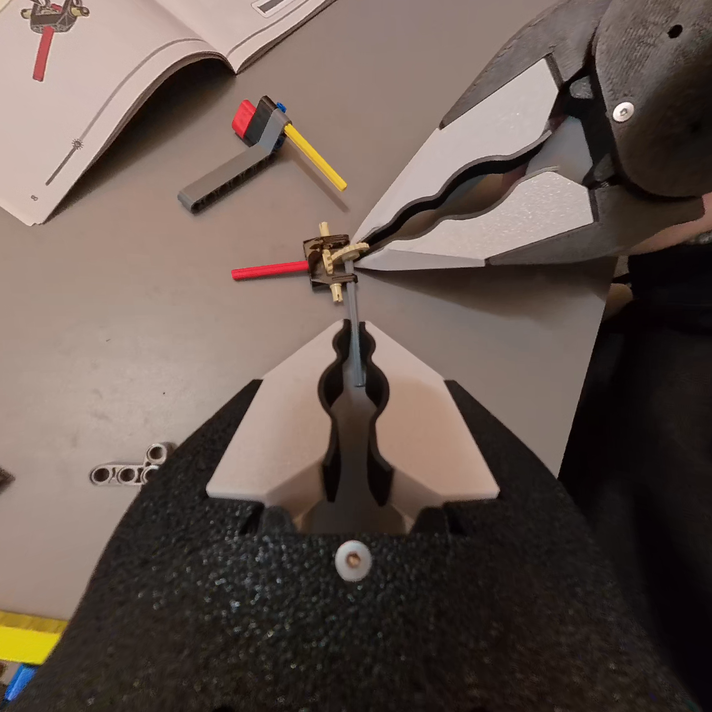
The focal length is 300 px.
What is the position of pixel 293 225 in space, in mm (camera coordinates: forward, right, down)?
(157, -33, -69)

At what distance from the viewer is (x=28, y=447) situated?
0.11m

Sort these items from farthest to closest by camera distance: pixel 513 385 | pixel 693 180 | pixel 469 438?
pixel 513 385 > pixel 693 180 > pixel 469 438

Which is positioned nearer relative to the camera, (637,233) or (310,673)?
(310,673)

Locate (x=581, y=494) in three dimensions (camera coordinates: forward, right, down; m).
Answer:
(0.185, 0.139, 0.086)

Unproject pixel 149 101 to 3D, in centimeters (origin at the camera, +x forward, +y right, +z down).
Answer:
(14.6, -10.1, -12.5)

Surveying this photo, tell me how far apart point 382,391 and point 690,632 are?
19.5 cm

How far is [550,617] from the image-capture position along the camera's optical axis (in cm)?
4.4

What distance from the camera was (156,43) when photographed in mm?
129

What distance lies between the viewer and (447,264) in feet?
0.46

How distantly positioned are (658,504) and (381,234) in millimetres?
203

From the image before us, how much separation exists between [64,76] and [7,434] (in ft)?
0.47

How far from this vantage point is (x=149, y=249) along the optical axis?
134 mm

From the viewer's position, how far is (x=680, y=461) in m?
0.16

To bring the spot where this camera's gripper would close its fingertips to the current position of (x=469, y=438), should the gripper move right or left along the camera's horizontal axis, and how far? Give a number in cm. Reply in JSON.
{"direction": "right", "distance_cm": 2.9}

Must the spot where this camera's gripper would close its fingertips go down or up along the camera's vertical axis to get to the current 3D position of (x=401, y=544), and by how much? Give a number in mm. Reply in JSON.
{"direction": "down", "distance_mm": 47}

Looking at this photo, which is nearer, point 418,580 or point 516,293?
point 418,580

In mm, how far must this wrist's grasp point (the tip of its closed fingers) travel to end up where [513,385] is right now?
104

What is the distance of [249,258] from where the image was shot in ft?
0.48

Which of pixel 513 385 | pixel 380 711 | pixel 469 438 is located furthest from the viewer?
pixel 513 385

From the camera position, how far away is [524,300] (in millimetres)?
195

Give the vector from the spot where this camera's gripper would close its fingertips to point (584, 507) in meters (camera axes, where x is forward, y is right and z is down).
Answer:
(0.029, 0.139, 0.106)

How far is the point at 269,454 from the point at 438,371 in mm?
116

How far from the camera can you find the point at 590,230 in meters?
0.12

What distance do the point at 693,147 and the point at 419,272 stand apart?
10.9cm

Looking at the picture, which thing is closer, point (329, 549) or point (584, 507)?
point (329, 549)

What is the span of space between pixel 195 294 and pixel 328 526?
0.398 ft
